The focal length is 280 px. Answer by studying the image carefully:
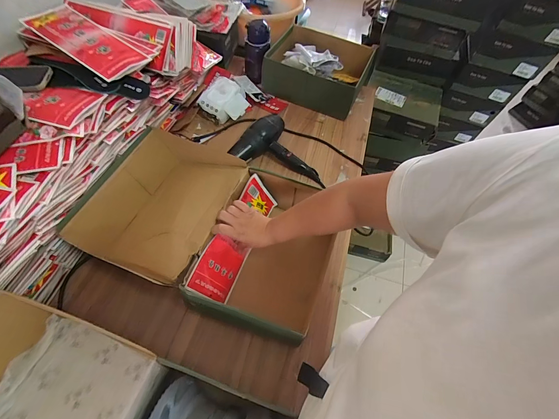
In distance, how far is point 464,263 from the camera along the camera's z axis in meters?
0.202

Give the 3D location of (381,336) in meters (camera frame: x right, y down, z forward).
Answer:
(0.086, 0.106, 0.236)

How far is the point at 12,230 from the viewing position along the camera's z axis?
1.543 feet

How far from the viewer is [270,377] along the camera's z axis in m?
0.552

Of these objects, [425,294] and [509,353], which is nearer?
[509,353]

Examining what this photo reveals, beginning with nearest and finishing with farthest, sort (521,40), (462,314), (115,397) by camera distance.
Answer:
(462,314) < (115,397) < (521,40)

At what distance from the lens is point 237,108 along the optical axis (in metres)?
0.907

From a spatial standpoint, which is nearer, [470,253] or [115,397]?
[470,253]

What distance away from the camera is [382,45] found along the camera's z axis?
1237 mm

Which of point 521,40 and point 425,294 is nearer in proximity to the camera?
point 425,294

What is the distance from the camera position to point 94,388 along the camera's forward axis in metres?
0.433

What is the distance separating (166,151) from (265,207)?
292 mm

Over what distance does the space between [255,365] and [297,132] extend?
679 mm

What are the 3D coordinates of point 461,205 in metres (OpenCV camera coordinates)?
(0.148, -0.003, 0.230)

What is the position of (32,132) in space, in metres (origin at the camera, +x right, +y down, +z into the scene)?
(-0.479, -0.150, 0.545)

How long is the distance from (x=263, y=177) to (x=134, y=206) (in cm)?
33.2

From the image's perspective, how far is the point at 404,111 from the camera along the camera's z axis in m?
1.210

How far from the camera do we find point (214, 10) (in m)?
0.975

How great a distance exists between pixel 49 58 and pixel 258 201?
1.883ft

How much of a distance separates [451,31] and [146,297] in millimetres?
1470

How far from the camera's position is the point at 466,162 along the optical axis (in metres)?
0.241

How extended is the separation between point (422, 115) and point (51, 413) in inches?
57.22

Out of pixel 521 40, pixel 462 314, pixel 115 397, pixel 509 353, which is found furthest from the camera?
pixel 521 40
